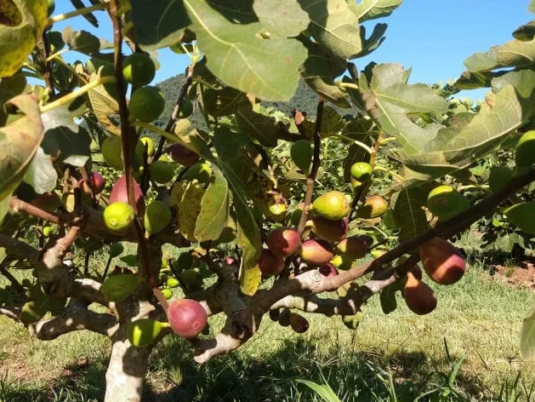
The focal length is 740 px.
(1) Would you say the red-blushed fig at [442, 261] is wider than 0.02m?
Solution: yes
